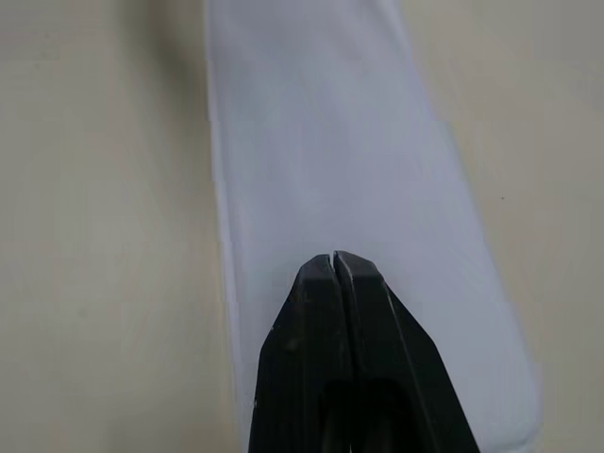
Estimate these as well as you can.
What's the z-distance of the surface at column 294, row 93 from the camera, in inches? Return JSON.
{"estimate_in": 5.2}

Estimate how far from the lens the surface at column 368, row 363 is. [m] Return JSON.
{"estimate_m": 0.059}

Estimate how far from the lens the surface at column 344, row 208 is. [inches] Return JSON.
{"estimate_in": 4.6}

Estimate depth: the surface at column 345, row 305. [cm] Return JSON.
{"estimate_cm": 7.0}

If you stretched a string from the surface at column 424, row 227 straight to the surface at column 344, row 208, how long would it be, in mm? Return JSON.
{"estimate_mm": 27}

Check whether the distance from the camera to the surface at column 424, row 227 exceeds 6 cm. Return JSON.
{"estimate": true}

